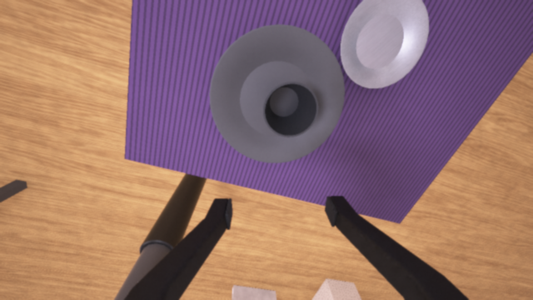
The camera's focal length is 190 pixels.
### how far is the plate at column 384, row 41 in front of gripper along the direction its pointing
0.281 m

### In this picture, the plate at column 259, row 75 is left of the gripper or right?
Left

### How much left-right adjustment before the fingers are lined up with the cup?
Right: 0.049 m

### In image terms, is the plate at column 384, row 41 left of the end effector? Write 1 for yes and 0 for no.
0

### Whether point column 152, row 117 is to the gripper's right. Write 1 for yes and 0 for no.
0

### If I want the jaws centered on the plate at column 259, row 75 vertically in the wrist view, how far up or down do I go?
Up: 0.062 m

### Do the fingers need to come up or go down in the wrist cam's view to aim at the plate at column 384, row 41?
Up

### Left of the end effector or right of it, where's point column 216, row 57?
Left

